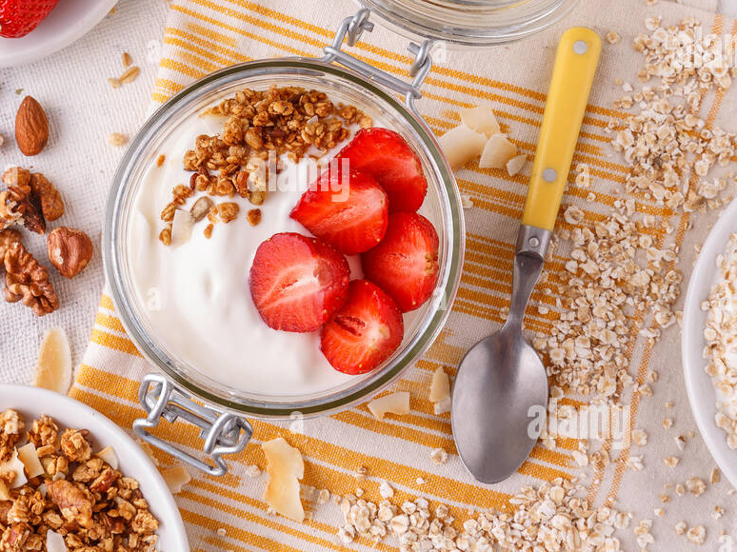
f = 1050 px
The true length of the spoon, not its pixel size, is 16.8 centimetres.
A straight line from the yellow striped napkin at [418, 445] to the spoon at [505, 351] would be 4.8 centimetres long.
